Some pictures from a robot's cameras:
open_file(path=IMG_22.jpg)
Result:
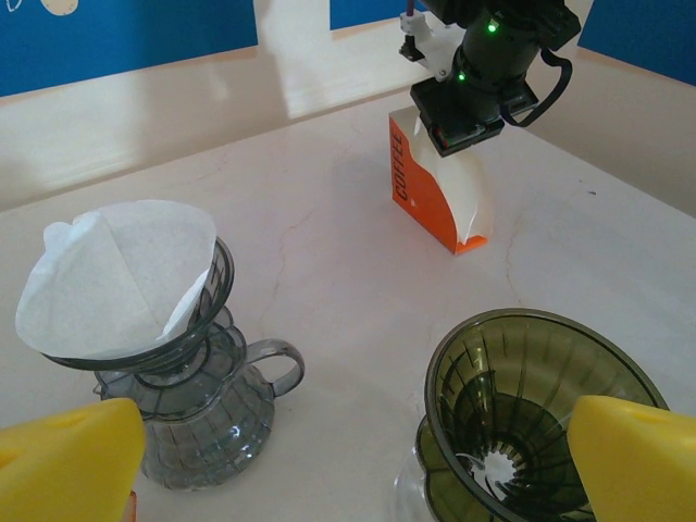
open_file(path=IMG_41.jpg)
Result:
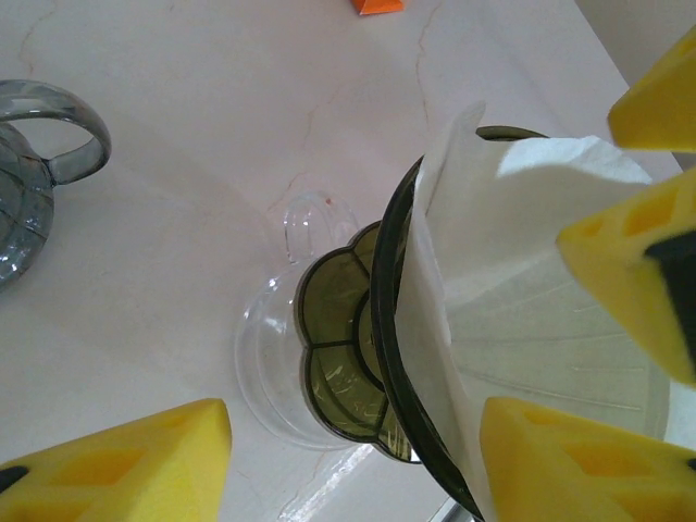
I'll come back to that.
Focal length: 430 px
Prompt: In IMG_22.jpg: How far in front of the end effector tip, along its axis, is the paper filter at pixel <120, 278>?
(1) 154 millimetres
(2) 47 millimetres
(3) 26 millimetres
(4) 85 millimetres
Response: 1

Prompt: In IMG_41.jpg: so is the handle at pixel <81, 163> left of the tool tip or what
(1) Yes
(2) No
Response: 1

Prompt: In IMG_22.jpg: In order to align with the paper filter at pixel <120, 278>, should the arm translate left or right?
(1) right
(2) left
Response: 2

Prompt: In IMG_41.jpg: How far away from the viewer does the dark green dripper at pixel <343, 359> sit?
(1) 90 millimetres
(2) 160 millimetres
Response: 2

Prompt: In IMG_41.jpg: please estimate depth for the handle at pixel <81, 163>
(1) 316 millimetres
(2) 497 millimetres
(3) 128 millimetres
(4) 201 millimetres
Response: 4

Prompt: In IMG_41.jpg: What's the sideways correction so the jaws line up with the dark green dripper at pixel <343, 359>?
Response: 4 millimetres to the left

